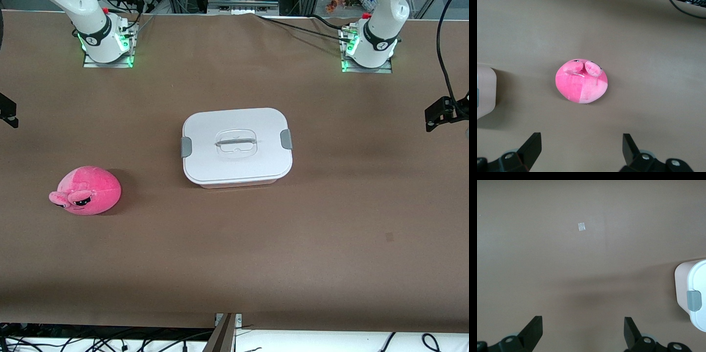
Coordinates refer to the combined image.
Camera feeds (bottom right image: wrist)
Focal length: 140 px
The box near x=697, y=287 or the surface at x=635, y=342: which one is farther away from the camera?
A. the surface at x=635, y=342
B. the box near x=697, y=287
B. the box near x=697, y=287
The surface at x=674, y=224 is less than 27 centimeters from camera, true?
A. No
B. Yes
A. No
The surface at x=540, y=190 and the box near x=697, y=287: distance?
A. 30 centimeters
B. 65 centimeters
B. 65 centimeters
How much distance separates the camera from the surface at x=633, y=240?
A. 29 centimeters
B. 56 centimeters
B. 56 centimeters
